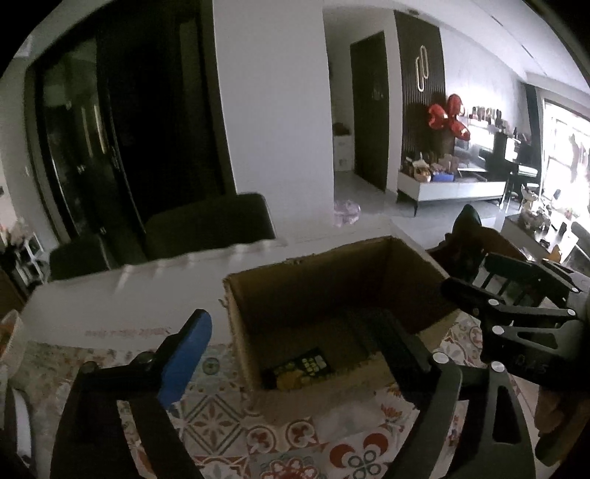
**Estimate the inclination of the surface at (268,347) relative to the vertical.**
About 82 deg

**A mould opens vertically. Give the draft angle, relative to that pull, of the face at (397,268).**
About 3 deg

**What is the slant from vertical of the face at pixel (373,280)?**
About 0 deg

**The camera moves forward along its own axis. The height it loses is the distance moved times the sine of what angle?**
About 33 deg

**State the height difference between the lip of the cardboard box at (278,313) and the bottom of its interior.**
About 13.6 cm

